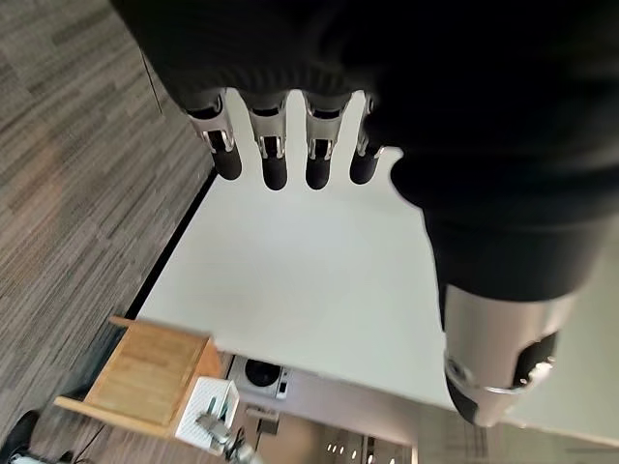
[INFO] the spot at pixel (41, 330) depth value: 32.5 inches
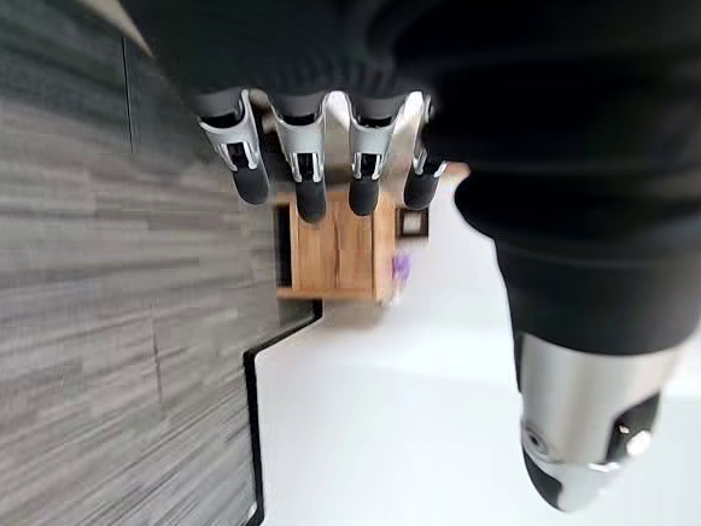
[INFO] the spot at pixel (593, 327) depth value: 3.0 inches
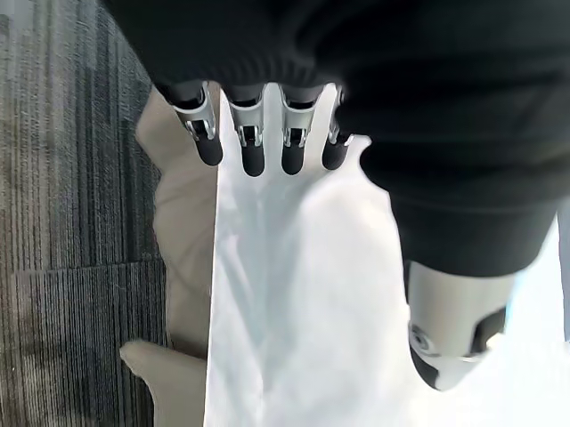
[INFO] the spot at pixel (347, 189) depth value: 6.5 inches
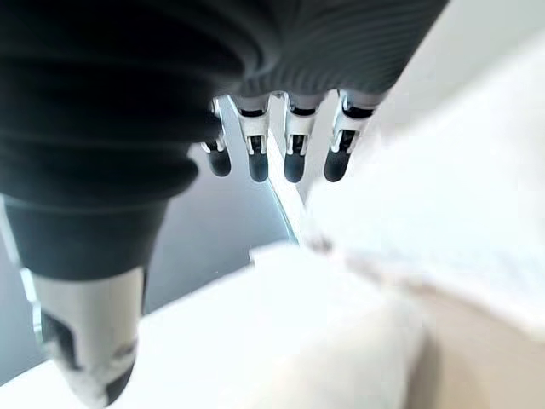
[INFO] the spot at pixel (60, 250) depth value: 2.4 inches
